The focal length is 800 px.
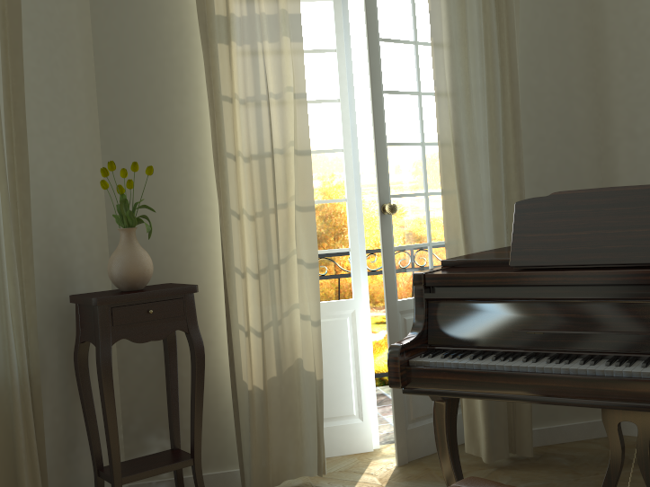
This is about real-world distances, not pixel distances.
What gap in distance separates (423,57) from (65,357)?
8.37ft

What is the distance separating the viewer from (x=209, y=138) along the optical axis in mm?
4155

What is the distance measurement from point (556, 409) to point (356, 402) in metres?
1.15

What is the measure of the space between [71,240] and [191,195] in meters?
0.64

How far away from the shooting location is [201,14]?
3.95 meters

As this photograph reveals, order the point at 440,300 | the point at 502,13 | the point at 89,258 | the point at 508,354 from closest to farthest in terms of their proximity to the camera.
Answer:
the point at 508,354 < the point at 440,300 < the point at 89,258 < the point at 502,13

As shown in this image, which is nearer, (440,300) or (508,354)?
(508,354)

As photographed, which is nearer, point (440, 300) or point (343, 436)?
point (440, 300)

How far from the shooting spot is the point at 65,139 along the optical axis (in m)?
3.86

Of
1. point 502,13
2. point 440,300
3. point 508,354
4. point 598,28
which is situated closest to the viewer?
point 508,354

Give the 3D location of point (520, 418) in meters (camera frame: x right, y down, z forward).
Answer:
(1.05, 0.94, 4.33)

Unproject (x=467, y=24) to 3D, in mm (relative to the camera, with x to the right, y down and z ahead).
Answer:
(761, -1165, 4222)

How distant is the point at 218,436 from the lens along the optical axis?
420 cm

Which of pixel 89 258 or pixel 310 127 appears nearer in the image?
pixel 89 258

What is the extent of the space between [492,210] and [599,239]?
1.52m

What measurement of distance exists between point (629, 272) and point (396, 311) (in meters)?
1.82

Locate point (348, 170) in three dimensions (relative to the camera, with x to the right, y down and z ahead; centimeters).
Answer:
(14, -43, 462)

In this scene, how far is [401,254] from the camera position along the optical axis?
4467 millimetres

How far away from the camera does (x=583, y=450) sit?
444 cm

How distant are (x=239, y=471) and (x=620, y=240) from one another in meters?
2.38

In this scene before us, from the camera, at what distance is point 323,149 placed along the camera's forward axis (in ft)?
15.1

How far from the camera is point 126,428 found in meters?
4.11

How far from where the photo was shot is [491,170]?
171 inches
